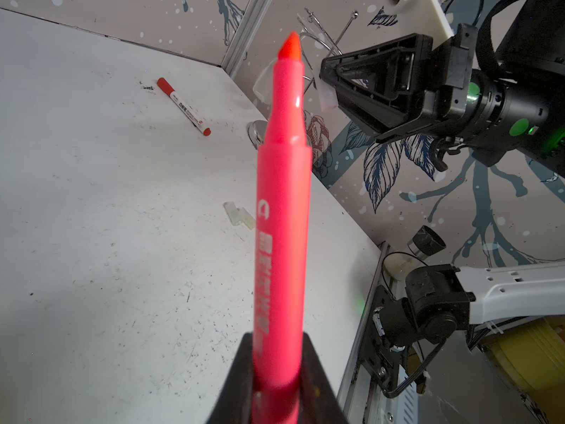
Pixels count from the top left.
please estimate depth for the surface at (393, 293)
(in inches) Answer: Depth: 22.0 inches.
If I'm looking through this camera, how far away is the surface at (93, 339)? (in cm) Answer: Approximately 19.6 centimeters.
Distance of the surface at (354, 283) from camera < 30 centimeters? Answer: No
